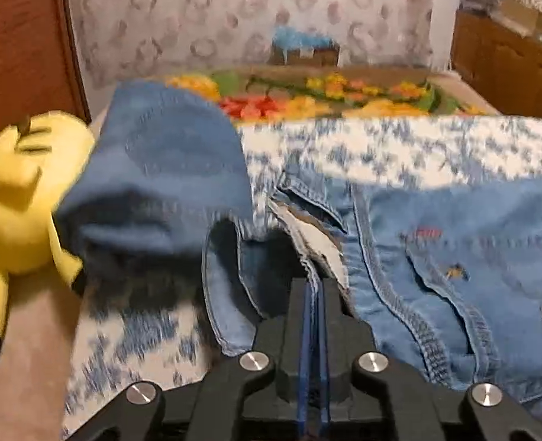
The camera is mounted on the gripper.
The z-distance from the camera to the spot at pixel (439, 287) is 8.2 inches.
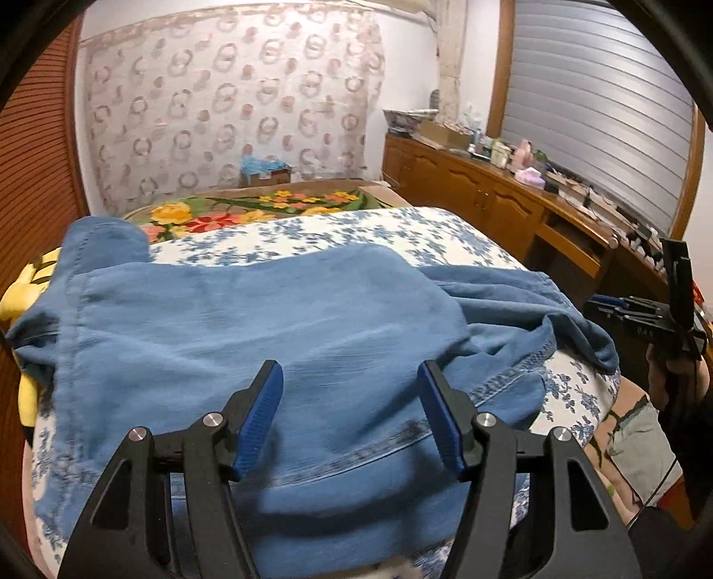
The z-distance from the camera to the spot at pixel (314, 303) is 8.3 inches.
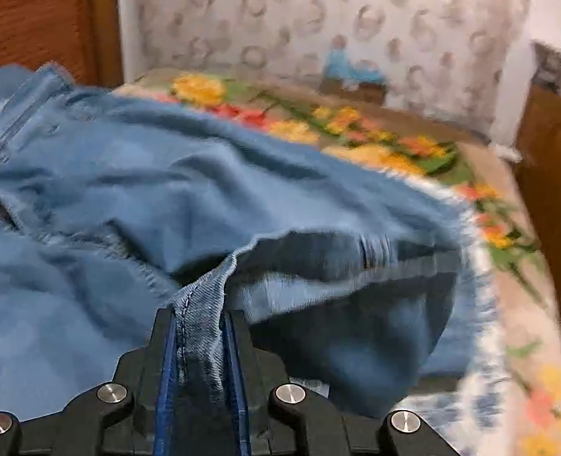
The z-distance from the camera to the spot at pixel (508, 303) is 26.5 inches.
